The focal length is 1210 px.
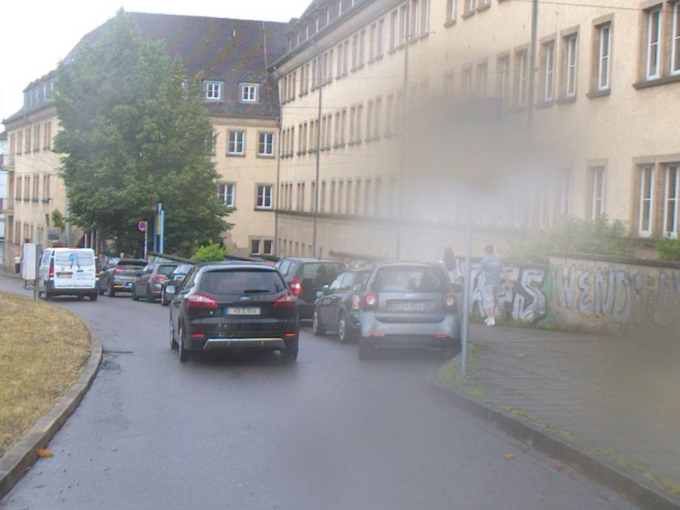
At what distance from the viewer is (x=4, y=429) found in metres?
9.77

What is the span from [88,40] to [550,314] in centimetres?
5273

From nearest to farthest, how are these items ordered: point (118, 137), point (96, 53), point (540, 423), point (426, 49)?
point (540, 423), point (426, 49), point (118, 137), point (96, 53)

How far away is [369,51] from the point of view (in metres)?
63.7

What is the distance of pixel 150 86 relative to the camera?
66.3 meters

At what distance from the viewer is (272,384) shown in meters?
14.6

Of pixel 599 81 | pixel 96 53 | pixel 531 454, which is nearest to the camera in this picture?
pixel 531 454

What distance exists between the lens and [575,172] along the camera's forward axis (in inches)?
1417

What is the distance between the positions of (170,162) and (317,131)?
564 inches

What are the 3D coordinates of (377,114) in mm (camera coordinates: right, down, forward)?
(1927, -6793, 61862)

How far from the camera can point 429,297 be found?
19.2 meters

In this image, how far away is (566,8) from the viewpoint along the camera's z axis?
3699 cm

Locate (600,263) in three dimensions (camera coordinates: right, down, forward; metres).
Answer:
(5.27, 0.17, 24.52)

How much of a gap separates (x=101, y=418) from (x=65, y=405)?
0.39 metres

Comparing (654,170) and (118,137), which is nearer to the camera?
(654,170)

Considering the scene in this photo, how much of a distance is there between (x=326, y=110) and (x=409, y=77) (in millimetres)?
19614

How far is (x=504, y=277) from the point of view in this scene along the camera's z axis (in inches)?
1080

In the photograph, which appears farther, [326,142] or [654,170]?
[326,142]

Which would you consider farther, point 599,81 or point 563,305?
point 599,81

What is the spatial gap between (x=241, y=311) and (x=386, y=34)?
4429cm

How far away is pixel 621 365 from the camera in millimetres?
16114

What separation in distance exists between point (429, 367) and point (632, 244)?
13.3 metres

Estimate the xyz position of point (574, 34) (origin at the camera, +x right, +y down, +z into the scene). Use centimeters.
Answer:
(715, -642, 3718)
